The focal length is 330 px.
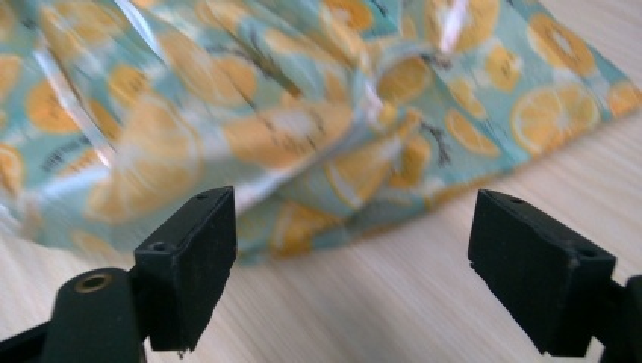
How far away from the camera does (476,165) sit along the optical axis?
6.99 inches

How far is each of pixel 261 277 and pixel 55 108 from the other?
0.154 m

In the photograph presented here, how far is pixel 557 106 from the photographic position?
193 millimetres

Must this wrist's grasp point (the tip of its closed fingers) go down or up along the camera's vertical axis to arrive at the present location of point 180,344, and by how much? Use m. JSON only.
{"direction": "down", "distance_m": 0.026}

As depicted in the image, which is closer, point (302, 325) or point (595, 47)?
point (302, 325)

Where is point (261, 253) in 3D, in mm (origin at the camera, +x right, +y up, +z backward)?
(-27, -33, -151)

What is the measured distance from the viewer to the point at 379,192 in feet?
0.543

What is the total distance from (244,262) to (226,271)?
68mm

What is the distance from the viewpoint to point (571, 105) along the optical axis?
7.59 inches

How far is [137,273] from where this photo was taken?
0.213ft

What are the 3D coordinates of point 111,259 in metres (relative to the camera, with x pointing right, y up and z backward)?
(-0.097, -0.036, -0.152)

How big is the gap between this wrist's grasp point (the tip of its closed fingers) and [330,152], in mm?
26

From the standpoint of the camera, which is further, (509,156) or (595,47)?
(595,47)

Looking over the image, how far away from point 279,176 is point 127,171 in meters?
0.054

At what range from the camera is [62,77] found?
0.192m

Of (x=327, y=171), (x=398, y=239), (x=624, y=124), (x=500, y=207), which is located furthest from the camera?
(x=624, y=124)

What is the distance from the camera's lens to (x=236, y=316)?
145 mm

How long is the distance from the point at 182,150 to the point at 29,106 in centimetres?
14.1

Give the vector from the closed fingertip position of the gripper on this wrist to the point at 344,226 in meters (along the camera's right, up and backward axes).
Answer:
(0.003, -0.013, -0.046)

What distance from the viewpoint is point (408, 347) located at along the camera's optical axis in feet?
0.456

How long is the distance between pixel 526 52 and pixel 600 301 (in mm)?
201

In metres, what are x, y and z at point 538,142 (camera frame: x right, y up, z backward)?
(0.124, 0.023, -0.185)

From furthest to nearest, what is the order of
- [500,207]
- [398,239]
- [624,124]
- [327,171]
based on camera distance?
[624,124]
[398,239]
[327,171]
[500,207]

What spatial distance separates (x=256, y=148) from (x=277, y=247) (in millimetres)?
51

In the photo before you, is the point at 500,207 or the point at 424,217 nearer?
the point at 500,207

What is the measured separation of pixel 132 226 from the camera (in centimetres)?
12.9

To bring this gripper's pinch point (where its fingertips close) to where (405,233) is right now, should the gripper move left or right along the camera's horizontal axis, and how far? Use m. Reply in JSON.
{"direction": "right", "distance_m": 0.033}
